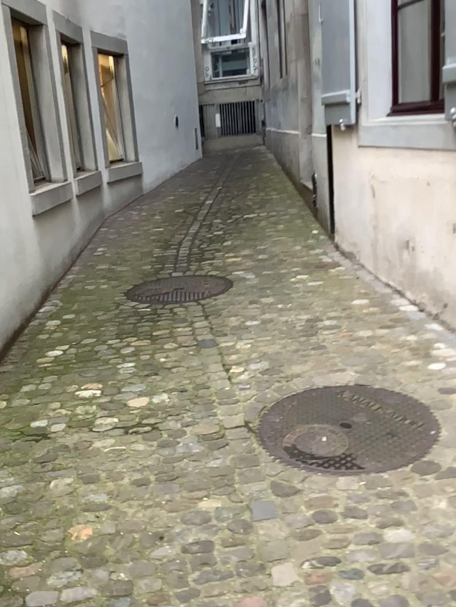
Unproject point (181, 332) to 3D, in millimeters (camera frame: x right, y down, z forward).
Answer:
(-267, 168, 4223)

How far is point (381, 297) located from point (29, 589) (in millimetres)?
2898

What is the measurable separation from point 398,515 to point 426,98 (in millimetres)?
2587

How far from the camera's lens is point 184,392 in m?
3.48

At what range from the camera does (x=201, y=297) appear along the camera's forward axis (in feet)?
15.7

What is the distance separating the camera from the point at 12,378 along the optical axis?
3832 millimetres

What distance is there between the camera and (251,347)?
3946 millimetres

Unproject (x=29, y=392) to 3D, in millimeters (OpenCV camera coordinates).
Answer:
(-979, 441, 3634)

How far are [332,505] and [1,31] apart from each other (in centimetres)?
384

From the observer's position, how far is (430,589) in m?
2.12

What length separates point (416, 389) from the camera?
3.33 metres

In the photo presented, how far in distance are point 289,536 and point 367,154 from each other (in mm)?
3044

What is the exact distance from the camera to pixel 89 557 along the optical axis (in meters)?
2.37

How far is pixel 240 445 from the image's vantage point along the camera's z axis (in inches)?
118

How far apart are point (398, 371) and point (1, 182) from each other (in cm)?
253

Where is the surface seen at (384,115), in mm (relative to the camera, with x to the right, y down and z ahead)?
(951, -1143, 4658)

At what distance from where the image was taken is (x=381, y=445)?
9.54ft

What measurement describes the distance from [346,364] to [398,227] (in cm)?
114
